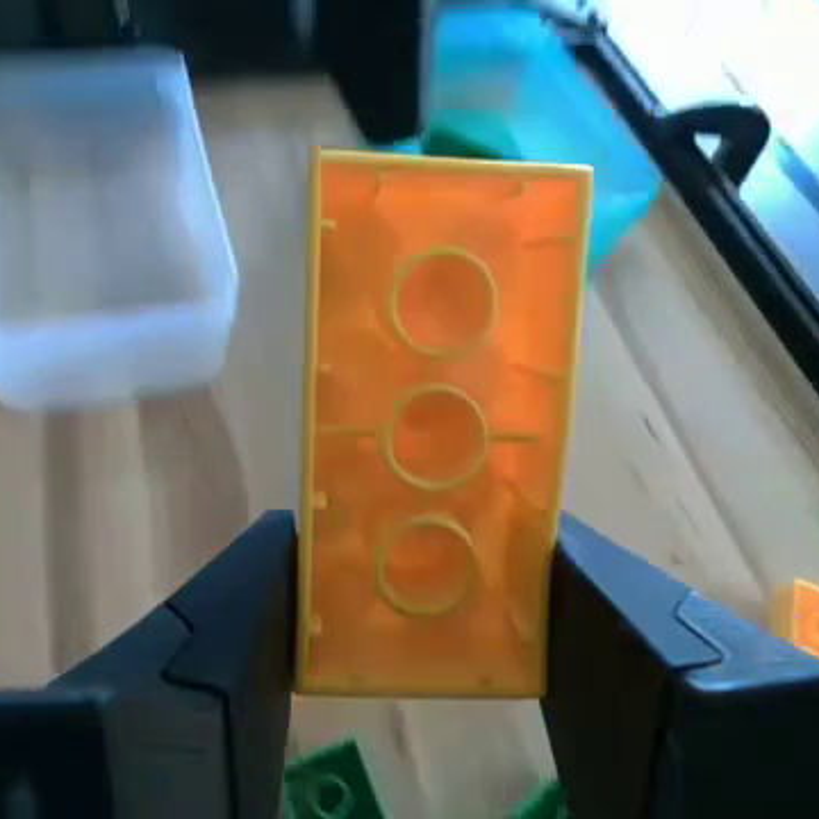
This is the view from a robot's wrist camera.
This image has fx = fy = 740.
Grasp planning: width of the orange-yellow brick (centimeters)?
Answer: Approximately 3.2 cm.
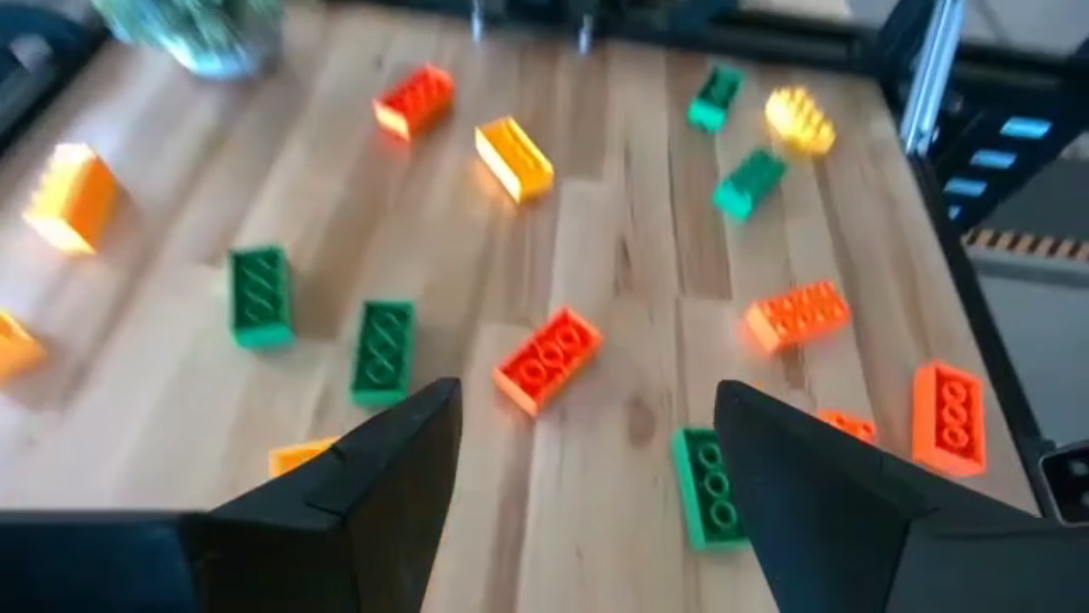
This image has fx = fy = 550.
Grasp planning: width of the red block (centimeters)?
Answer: Approximately 3.7 cm.
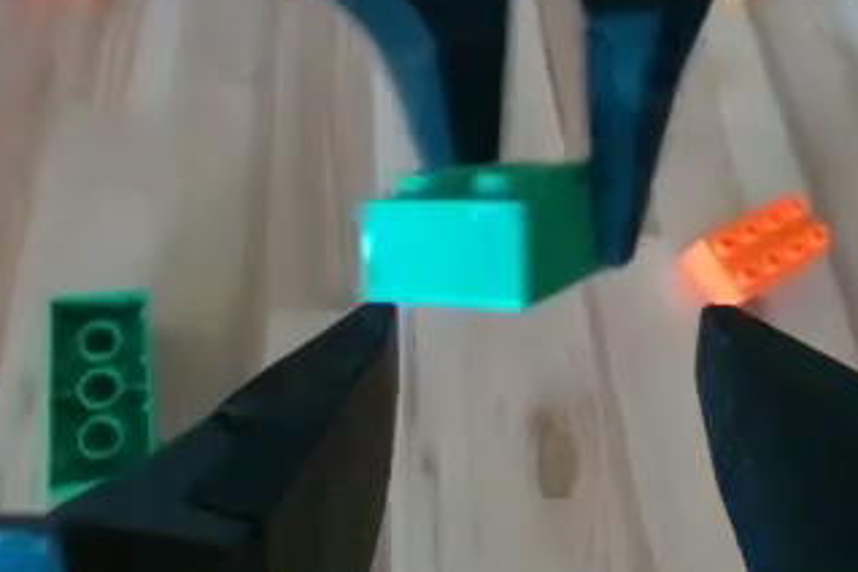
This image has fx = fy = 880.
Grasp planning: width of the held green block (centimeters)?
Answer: Approximately 3.1 cm.
